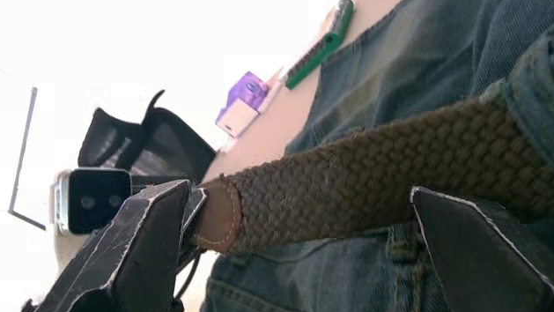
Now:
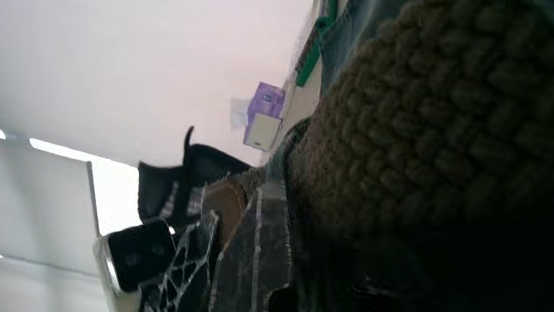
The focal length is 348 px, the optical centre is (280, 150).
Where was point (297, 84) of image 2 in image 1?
[286, 85]
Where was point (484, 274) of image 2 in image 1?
on the gripper
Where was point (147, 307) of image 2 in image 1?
hidden
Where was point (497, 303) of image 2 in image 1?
on the gripper
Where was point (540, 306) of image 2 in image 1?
on the gripper
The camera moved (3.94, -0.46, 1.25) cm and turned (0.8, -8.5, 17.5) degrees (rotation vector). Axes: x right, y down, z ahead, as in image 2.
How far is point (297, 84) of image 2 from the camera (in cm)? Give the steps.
In image 1: (286, 85)
Lens distortion: small
Without the rotation = (286, 85) rotated by (-0.8, 8.5, -17.5) degrees = (318, 83)
Disparity in x = 318 - 297 = 21 px
Pixels from centre = 318 - 280 = 38 px
Depth = (focal length * move right - pixels from centre * move ahead) / disparity = (348 * 3.94 - 38 * 1.25) / 21 = (1371.12 - 47.5) / 21 = 1323.62 / 21 = 63.0 cm
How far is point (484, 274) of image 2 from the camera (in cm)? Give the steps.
In image 1: it moves with the camera, so can't triangulate
Depth ~ 6.0 cm
